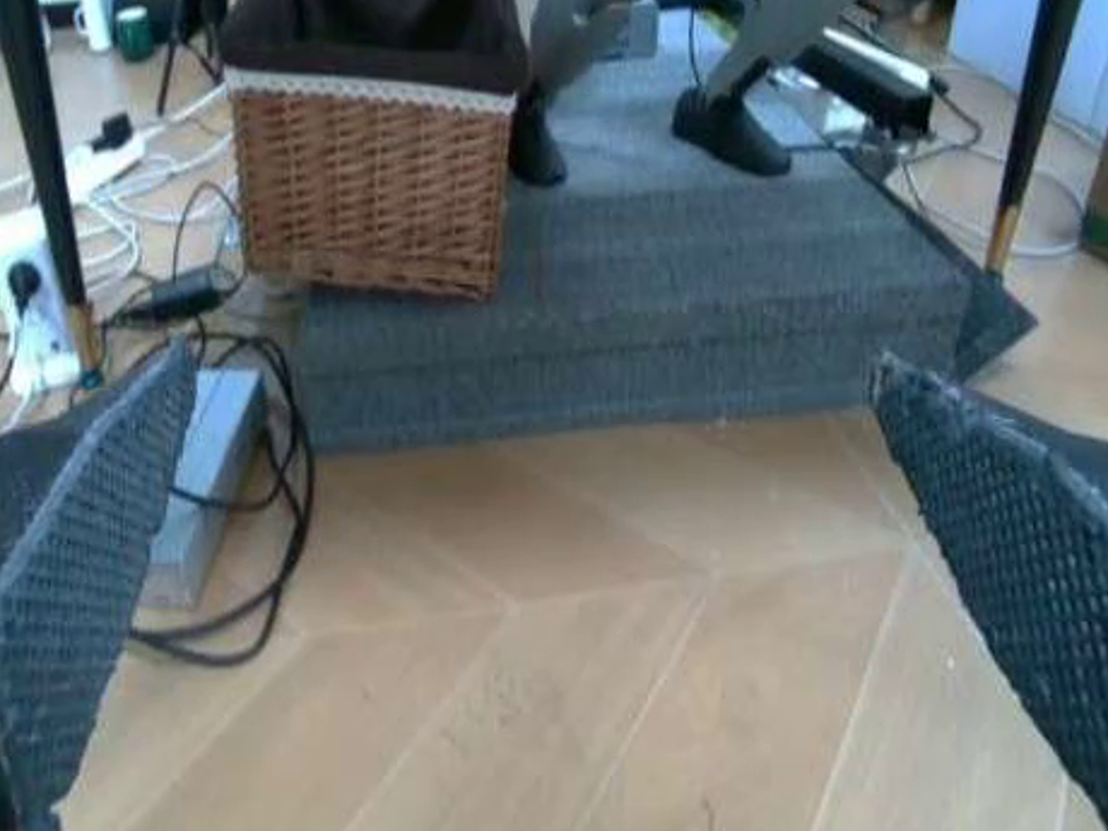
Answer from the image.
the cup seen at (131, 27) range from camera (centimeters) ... 206
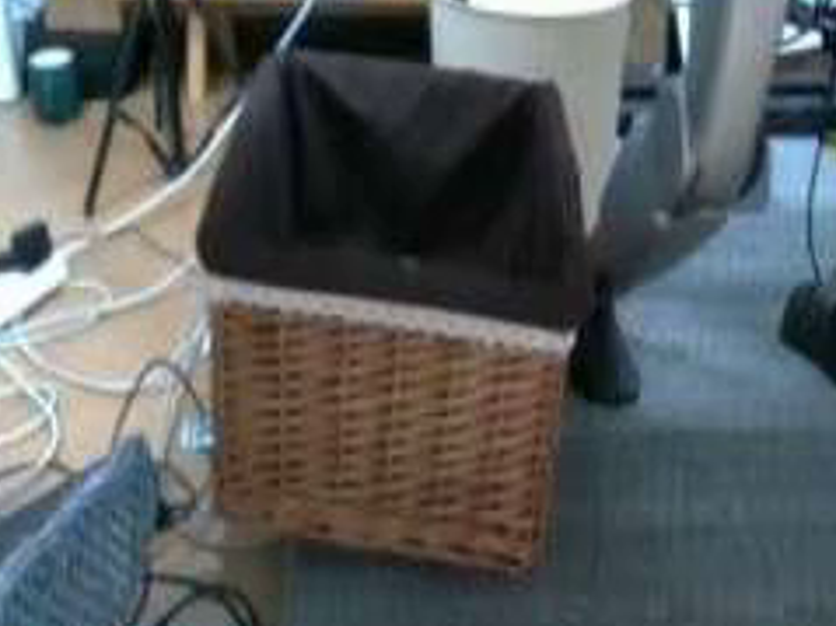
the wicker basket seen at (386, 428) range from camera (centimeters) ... 95
